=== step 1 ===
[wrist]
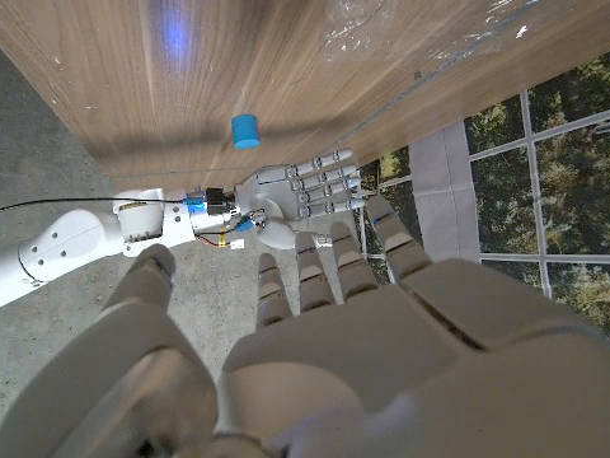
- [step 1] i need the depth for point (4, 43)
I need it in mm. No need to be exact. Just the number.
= 200
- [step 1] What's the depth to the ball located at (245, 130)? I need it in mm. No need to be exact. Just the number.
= 420
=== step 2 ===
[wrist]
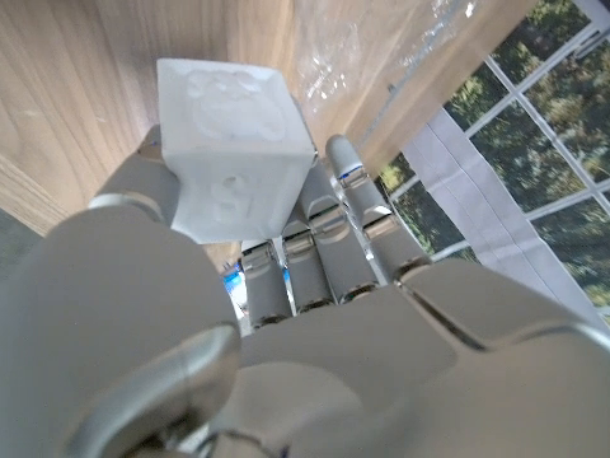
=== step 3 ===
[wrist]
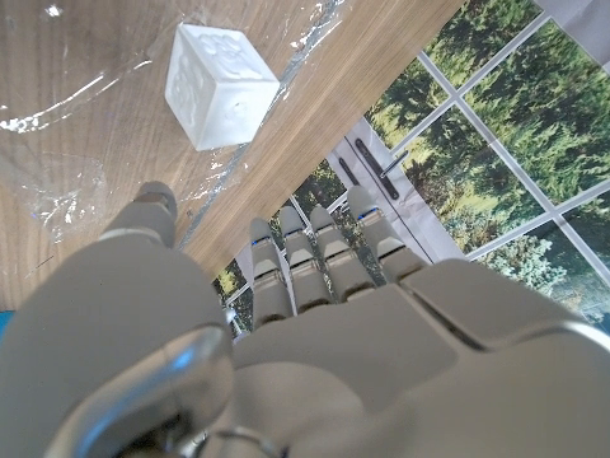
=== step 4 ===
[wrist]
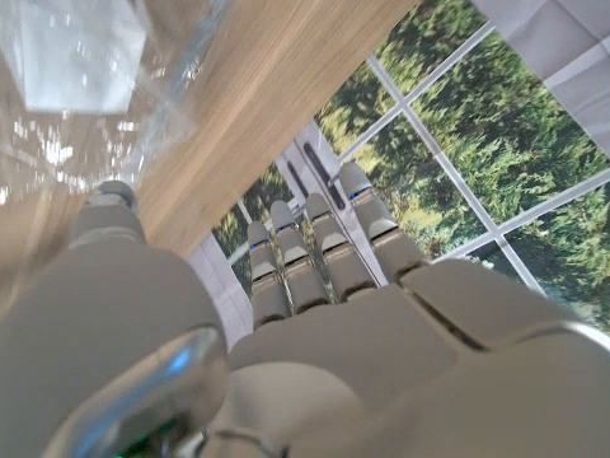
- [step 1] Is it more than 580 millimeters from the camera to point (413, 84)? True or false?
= False.
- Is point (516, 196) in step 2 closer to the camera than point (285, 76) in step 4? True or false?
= False.
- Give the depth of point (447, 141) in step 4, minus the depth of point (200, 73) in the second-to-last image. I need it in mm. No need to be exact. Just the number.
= 217
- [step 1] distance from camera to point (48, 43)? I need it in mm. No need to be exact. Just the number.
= 210
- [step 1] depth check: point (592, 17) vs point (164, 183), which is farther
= point (164, 183)
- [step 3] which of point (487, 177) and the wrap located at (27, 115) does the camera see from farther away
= point (487, 177)
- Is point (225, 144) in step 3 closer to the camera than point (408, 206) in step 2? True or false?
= True.
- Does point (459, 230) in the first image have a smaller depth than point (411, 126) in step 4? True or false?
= False.
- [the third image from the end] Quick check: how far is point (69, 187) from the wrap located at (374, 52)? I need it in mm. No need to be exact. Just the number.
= 320
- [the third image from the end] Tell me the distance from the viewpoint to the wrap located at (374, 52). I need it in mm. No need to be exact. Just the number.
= 322
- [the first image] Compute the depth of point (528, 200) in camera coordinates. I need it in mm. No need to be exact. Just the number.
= 575
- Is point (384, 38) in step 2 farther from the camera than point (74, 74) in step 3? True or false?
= True.
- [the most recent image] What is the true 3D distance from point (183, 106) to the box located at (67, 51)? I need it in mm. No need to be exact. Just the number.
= 151
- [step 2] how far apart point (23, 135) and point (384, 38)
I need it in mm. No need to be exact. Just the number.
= 324
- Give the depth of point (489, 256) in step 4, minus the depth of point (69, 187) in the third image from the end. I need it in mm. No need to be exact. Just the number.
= 183
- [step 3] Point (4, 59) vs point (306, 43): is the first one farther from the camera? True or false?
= False.
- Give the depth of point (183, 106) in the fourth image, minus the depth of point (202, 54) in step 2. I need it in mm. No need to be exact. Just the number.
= 91
